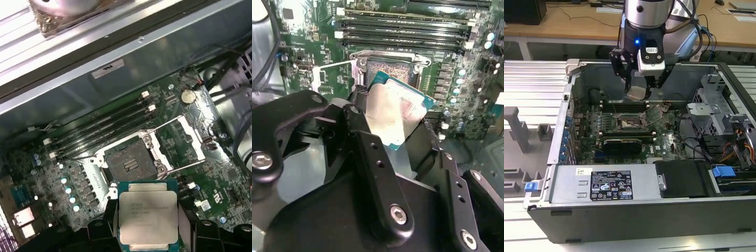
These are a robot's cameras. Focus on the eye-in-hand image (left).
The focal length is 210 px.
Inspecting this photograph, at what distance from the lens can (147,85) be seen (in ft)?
0.979

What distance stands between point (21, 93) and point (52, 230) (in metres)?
0.098

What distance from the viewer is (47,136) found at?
0.303 metres

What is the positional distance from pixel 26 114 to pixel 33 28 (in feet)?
0.658

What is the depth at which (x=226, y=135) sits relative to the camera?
0.932ft

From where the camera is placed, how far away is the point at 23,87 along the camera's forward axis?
0.503 feet

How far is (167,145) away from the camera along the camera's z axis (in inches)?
11.39

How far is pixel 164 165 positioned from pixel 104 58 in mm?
176

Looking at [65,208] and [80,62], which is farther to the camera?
[65,208]

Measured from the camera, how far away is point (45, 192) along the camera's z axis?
11.62 inches

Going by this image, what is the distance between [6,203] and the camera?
0.885 feet

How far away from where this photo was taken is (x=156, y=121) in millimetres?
293

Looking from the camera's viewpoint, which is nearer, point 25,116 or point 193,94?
point 25,116

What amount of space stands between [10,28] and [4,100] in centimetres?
25.8

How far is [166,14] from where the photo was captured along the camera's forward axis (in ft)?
0.490

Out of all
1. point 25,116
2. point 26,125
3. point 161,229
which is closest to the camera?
point 161,229

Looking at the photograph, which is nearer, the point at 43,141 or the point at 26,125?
the point at 26,125

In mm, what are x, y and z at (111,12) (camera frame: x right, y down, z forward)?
(-22, -181, 335)

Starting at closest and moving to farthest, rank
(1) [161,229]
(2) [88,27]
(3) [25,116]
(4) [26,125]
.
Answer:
(1) [161,229]
(3) [25,116]
(4) [26,125]
(2) [88,27]

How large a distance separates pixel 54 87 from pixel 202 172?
225 millimetres

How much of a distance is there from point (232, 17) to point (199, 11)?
0.062m

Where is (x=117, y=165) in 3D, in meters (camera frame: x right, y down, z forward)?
(-0.011, 0.055, 0.288)

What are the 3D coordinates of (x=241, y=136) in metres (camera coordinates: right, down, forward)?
(0.139, 0.012, 0.243)
